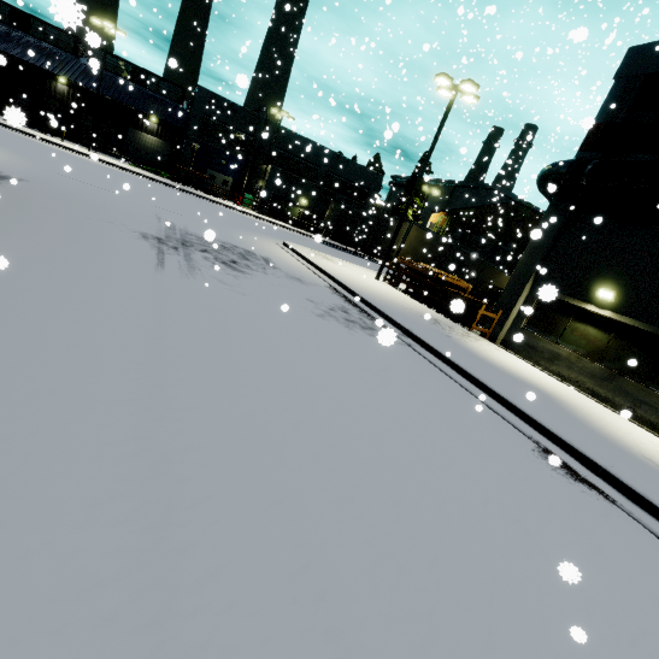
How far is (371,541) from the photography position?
124 inches

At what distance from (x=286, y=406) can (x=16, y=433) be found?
2.69m

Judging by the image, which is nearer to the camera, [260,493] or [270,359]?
[260,493]

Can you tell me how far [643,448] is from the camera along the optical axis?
8.45 m

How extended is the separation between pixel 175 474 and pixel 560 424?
7576 mm

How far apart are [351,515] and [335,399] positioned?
228 centimetres

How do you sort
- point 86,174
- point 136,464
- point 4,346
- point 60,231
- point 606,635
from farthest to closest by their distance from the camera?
point 86,174 > point 60,231 > point 4,346 > point 606,635 > point 136,464

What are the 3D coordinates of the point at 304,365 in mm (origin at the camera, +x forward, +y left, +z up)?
(6317, 425, -608)

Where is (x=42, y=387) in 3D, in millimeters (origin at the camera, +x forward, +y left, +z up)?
(3401, 2615, -531)

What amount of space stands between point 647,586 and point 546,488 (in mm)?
1450

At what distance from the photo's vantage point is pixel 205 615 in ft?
6.88

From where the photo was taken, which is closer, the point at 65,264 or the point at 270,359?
the point at 270,359

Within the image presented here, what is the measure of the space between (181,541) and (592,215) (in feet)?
53.9

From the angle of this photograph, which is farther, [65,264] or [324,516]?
[65,264]

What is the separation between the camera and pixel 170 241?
39.0 feet

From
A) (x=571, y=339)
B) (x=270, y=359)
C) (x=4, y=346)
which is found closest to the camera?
(x=4, y=346)

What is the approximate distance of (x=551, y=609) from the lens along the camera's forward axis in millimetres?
3199

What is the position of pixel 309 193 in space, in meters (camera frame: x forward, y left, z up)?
(43.15, 2.32, 14.84)

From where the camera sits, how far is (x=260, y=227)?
2995 cm

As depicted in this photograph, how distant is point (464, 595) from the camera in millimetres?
2976

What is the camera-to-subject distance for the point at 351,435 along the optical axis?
4690mm

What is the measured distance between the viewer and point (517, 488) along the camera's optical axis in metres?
5.05

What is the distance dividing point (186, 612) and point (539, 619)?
278 cm
